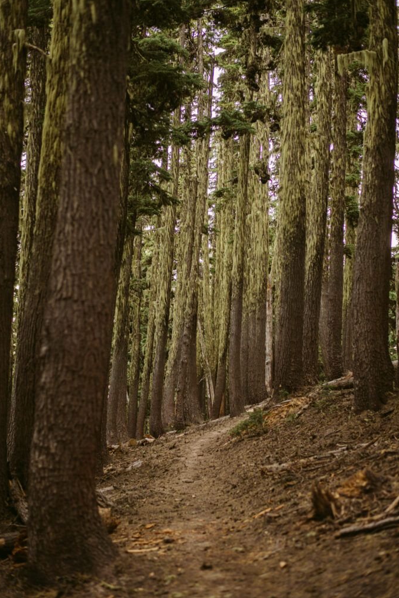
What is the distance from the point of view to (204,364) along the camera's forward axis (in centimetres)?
3041

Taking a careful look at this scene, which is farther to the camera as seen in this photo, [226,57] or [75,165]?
[226,57]

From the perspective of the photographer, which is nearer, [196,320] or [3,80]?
[3,80]

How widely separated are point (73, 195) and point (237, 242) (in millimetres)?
12716

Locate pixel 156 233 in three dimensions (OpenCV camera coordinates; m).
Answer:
(-2.31, -3.50, 26.40)

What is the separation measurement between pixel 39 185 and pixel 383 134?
5604mm

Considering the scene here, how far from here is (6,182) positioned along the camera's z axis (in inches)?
274

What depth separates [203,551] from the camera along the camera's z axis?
5053mm

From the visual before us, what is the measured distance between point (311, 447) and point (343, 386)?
3511mm

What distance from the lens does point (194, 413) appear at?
72.7ft

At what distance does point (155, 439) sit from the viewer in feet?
57.1

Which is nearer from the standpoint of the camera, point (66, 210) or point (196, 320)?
point (66, 210)

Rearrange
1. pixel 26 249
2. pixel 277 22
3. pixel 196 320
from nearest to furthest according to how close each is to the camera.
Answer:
1. pixel 26 249
2. pixel 277 22
3. pixel 196 320

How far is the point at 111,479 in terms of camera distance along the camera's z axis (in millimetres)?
10249

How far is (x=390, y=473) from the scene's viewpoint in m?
5.16

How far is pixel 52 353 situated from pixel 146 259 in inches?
1127

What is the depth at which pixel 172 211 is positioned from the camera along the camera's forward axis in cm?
1926

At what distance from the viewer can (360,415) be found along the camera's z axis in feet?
26.3

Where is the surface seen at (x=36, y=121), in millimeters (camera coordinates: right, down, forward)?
(-3253, -3543, 9844)

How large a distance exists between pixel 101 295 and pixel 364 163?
5850 mm

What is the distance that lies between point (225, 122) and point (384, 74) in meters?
6.24

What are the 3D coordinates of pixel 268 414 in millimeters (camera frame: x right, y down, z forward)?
(1575, 2654, 11322)

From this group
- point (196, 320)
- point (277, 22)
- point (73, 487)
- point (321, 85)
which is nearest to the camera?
point (73, 487)
